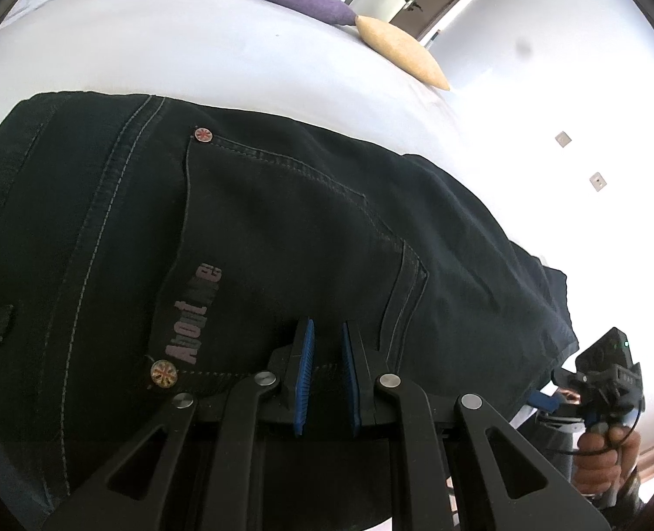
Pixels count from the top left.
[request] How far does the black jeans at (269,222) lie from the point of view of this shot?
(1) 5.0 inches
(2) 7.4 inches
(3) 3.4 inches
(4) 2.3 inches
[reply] 1
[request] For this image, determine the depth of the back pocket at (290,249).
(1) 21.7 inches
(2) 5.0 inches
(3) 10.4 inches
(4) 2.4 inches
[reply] 2
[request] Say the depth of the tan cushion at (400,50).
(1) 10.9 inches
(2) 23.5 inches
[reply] 2
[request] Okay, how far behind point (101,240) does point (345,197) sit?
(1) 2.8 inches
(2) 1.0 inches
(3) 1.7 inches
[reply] 1
